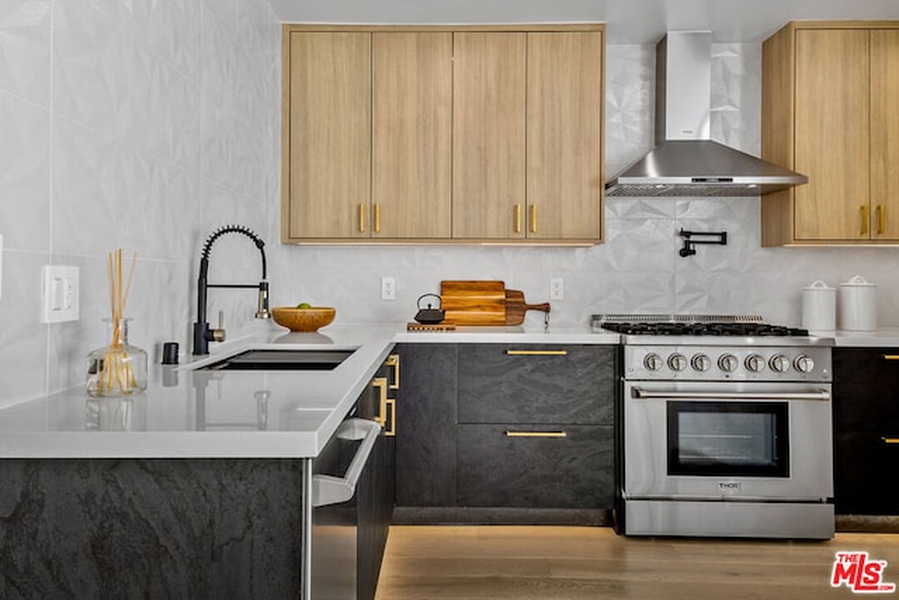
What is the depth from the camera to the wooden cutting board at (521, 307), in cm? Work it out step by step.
Edges: (504, 307), (550, 307)
Actual size across the line of sight ≈ 23.8 cm
Size in the image = 550 - 504 = 46 px
Focal length ≈ 730 px
Distance from the camera = focal length × actual size / size in the image = 730 × 23.8 / 46 = 377.7 cm
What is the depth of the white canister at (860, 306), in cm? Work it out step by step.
Edges: (856, 275), (859, 331)
Actual size across the line of sight ≈ 26.3 cm
Size in the image = √((859 - 856)² + (331 - 275)²) = 56 px
Distance from the camera = focal length × actual size / size in the image = 730 × 26.3 / 56 = 342.8 cm
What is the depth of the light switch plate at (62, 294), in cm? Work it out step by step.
Edges: (61, 265), (59, 323)
Actual size across the line of sight ≈ 11.7 cm
Size in the image = √((61 - 59)² + (323 - 265)²) = 58 px
Distance from the camera = focal length × actual size / size in the image = 730 × 11.7 / 58 = 147.3 cm
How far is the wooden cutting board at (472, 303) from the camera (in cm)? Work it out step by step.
Edges: (439, 298), (505, 298)
Actual size across the line of sight ≈ 33.9 cm
Size in the image = 505 - 439 = 66 px
Distance from the camera = focal length × actual size / size in the image = 730 × 33.9 / 66 = 375.0 cm
